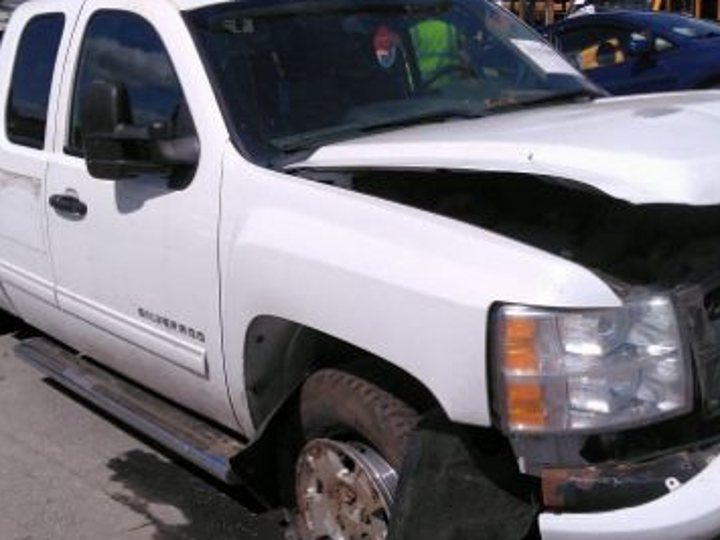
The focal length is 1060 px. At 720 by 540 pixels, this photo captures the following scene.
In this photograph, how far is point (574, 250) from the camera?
2.96 metres

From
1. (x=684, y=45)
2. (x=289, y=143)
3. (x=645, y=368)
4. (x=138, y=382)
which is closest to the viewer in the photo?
(x=645, y=368)

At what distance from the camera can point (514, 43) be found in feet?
15.1

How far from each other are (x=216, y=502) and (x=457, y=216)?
5.84ft

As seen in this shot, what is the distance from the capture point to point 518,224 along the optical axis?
3165 mm

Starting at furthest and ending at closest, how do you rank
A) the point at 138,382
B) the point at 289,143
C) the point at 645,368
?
the point at 138,382, the point at 289,143, the point at 645,368

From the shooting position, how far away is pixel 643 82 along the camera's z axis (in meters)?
11.5

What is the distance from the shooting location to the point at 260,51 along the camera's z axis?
3883 millimetres

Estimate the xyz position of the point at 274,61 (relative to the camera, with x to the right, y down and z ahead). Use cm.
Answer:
(-31, -75, 388)

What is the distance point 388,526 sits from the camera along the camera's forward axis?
2.97m

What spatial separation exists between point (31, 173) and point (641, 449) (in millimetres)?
3059

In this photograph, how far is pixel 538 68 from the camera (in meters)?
4.52

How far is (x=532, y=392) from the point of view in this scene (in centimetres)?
255

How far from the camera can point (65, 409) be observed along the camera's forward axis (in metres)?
5.48

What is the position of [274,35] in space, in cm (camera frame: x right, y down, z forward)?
(-31, -86, 394)

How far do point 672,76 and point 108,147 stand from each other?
893 centimetres

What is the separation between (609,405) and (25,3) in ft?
12.3

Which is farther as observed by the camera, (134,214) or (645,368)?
(134,214)

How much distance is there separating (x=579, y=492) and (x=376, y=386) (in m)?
0.75

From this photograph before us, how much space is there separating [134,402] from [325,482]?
1.23m

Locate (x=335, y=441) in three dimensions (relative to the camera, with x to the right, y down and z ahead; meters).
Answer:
(-0.08, 0.53, 3.26)

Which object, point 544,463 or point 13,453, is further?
point 13,453

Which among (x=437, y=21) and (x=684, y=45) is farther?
(x=684, y=45)
